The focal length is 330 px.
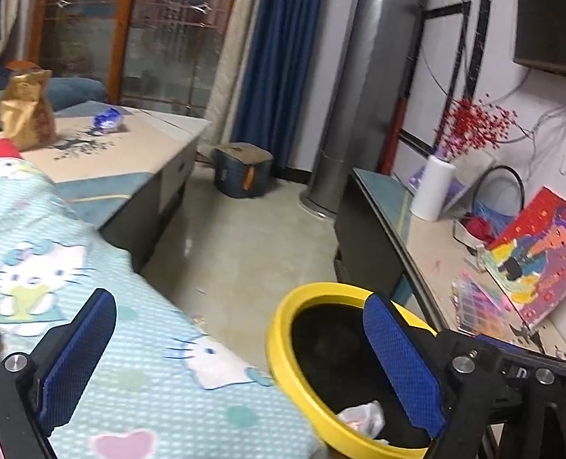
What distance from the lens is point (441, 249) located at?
83.4 cm

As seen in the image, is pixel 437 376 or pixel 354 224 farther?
pixel 354 224

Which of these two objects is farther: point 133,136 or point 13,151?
point 133,136

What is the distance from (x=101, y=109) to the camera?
1335mm

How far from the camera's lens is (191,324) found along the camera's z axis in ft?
0.871

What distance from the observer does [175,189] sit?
4.412 feet

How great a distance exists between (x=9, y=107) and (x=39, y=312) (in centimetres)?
88.5

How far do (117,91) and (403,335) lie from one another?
2.567 meters

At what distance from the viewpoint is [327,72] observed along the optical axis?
1.927 m

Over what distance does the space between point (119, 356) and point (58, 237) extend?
15.4 cm

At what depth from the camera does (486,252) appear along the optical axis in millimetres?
813

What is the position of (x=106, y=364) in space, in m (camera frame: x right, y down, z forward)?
(-0.119, 0.097, 0.193)

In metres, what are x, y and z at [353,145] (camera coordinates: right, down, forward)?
(0.392, -0.450, 1.746)

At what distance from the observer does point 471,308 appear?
22.46 inches

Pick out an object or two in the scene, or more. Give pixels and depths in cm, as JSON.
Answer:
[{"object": "soft blanket", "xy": [144, 389], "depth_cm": 18.7}]

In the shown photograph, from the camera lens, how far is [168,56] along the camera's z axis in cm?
205.3

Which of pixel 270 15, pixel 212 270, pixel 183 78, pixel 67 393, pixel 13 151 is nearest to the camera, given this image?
pixel 67 393

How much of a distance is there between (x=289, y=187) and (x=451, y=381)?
83.29 inches
